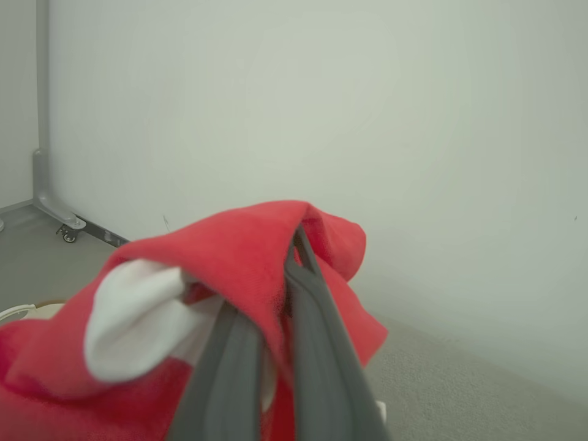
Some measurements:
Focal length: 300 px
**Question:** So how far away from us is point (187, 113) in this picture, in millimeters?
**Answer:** Estimated at 693 millimeters.

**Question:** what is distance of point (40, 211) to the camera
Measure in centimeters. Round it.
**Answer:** Approximately 93 centimeters.

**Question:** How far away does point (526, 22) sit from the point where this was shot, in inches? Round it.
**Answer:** The camera is 19 inches from point (526, 22).

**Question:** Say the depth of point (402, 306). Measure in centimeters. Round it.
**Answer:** I'd say 74 centimeters.

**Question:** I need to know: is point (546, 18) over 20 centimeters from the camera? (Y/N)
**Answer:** Y

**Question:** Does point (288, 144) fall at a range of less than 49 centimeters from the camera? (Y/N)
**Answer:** N

